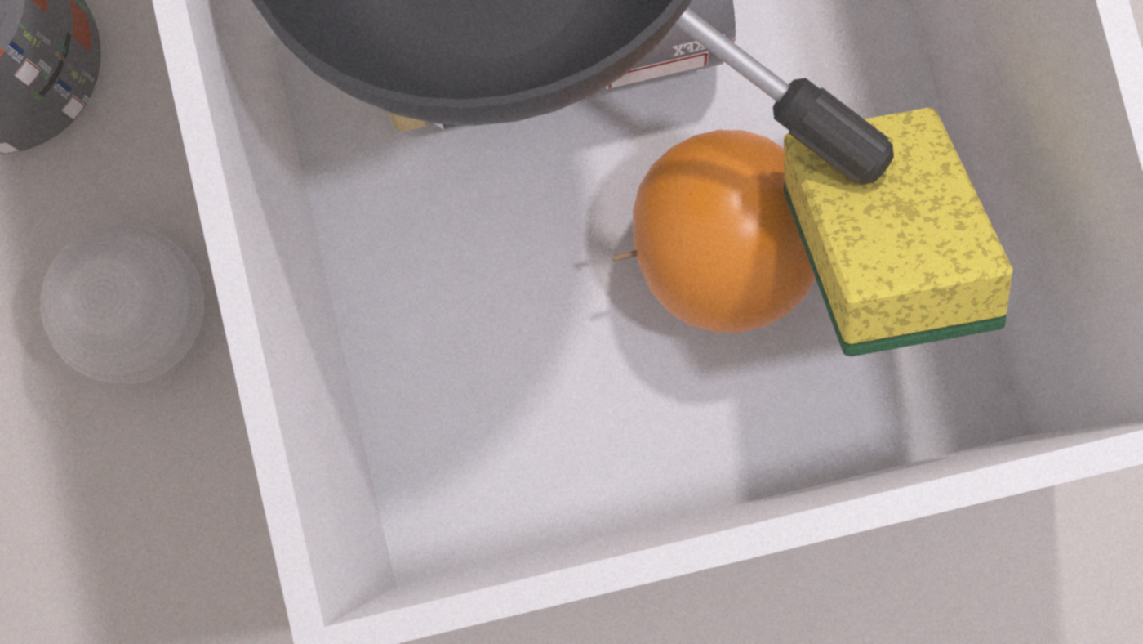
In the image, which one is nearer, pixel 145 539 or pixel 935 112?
pixel 935 112

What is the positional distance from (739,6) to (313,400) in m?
0.28

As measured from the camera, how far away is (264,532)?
749 millimetres

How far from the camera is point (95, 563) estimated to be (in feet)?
2.45

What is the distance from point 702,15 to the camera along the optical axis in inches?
27.47

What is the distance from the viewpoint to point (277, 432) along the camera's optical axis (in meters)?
0.53

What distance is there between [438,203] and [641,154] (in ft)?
0.30

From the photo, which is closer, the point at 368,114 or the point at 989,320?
the point at 989,320

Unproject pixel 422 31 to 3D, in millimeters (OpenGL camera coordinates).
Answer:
(-53, 102, -610)

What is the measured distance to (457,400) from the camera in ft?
2.47

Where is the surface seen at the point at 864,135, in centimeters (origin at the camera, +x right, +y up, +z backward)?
(10.5, 6.7, -62.2)

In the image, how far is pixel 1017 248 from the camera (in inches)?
27.39

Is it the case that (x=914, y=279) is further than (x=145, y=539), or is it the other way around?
(x=145, y=539)

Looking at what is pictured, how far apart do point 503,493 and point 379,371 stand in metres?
0.08

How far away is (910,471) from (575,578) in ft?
0.58

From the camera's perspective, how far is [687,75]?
76.5 cm

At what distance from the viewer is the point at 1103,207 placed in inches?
23.01
